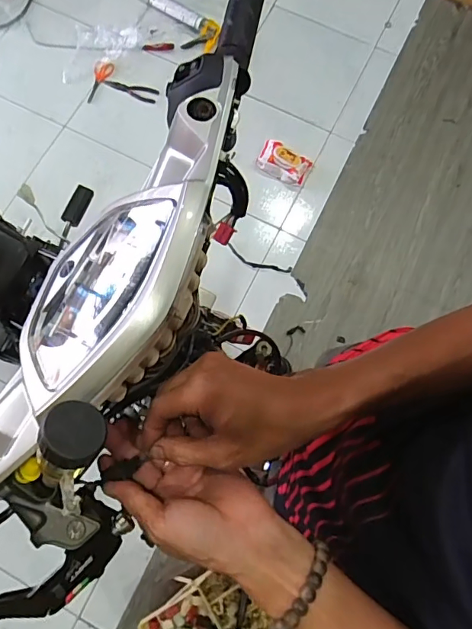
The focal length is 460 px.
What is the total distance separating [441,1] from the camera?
1765mm

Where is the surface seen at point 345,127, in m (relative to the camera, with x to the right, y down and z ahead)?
(0.381, -0.660, 1.623)

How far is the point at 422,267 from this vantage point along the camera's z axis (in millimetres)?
1532

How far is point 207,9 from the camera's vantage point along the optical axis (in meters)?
1.657

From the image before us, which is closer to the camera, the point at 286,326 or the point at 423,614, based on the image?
the point at 423,614

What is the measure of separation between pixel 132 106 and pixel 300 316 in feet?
3.078

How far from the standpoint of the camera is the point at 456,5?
5.770 feet

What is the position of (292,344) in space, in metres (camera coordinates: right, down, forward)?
(0.164, 0.087, 1.396)

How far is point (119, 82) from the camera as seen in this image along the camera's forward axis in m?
1.590

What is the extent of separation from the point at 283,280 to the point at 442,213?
60.3 centimetres

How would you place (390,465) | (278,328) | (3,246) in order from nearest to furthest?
(390,465)
(3,246)
(278,328)

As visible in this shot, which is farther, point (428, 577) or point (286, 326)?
point (286, 326)

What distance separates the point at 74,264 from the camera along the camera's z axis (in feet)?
1.139

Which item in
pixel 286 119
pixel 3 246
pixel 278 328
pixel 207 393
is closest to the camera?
pixel 207 393

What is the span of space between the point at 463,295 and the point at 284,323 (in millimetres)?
592

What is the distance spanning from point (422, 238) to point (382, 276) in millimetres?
200

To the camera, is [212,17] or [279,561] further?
[212,17]

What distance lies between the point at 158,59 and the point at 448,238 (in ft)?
3.925

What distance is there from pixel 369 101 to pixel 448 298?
74.9cm

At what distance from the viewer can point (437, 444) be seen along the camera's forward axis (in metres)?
0.346

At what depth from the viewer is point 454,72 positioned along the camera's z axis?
66.36 inches

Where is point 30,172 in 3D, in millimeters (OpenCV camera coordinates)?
(-701, -484, 1488)

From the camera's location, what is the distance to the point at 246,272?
1444 millimetres
